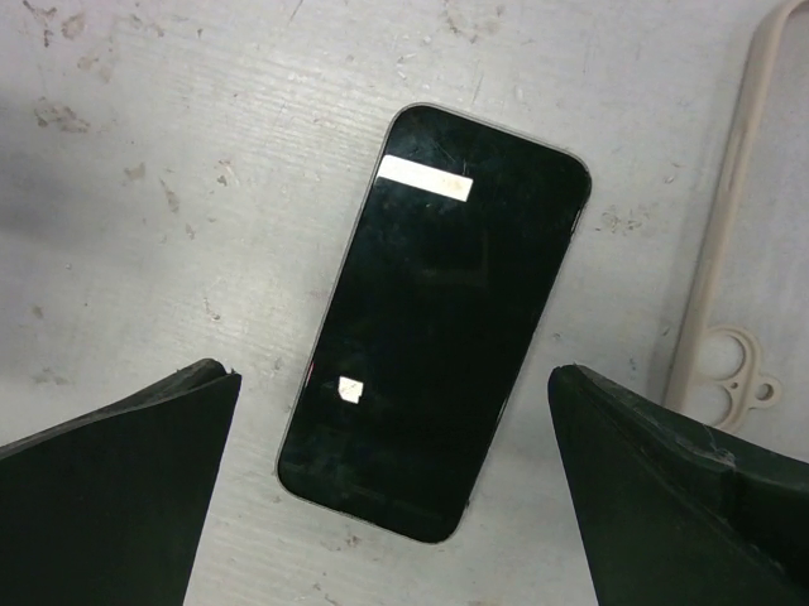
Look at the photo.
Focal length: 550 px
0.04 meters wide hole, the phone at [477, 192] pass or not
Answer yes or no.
No
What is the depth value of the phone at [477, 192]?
Around 0.18 meters
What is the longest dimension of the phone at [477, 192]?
Around 0.15 meters
